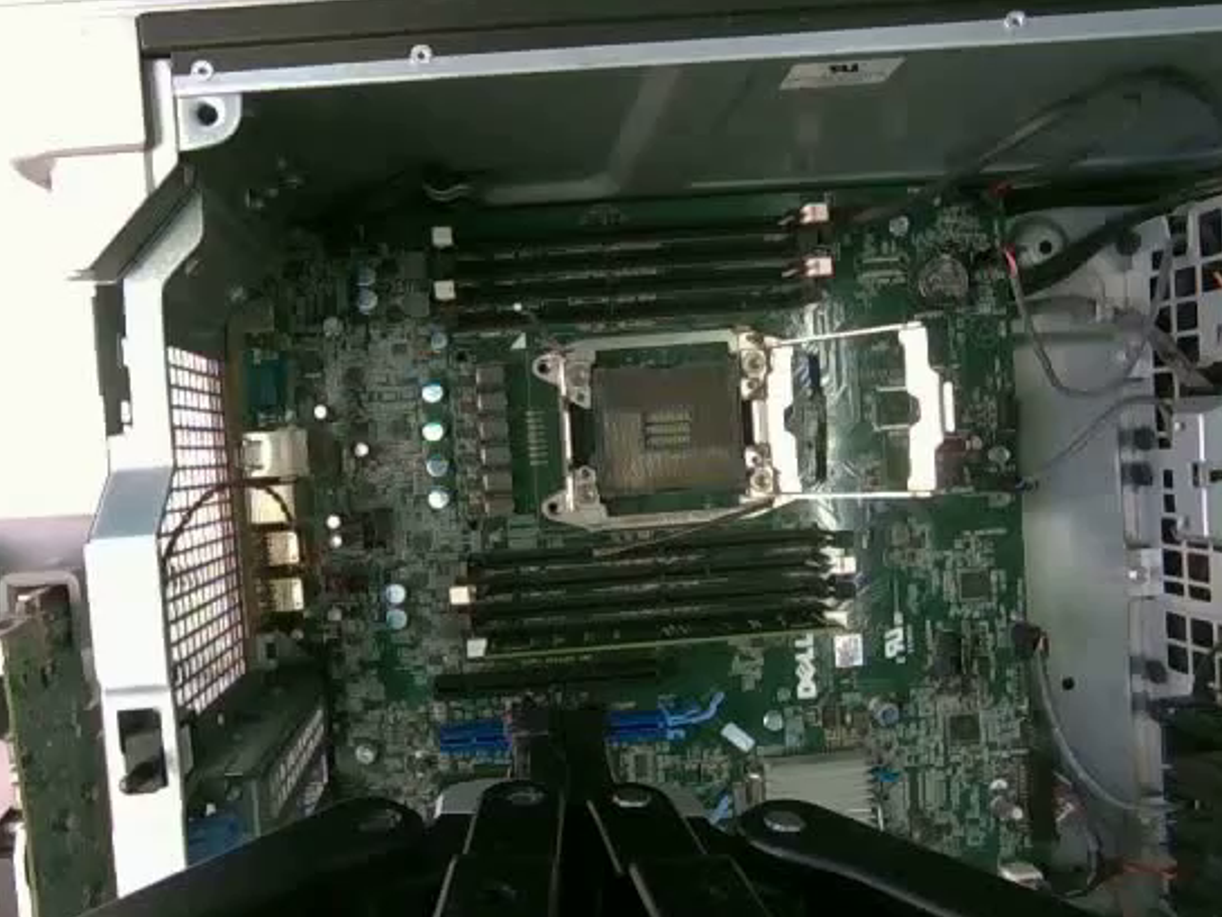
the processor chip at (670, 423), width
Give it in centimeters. Edge to edge, the processor chip at (670, 423) spans 5.7cm.
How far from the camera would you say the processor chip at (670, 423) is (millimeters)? The camera sees the processor chip at (670, 423) at a depth of 352mm.
